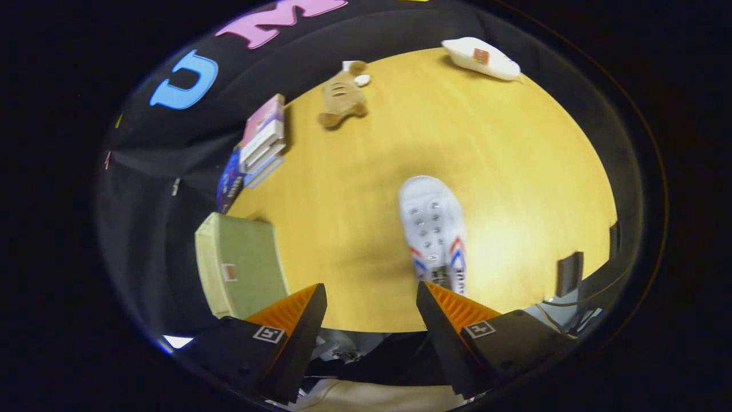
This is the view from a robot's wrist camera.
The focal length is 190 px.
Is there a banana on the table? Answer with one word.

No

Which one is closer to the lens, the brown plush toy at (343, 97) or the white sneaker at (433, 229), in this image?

The white sneaker

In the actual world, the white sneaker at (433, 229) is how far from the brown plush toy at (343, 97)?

About 36.3 centimeters

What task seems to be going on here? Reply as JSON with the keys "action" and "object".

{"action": "pick up or place", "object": "white shoe"}

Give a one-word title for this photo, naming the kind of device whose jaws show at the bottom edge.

Gripper

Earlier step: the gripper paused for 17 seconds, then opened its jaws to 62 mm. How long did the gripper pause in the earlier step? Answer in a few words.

17 seconds

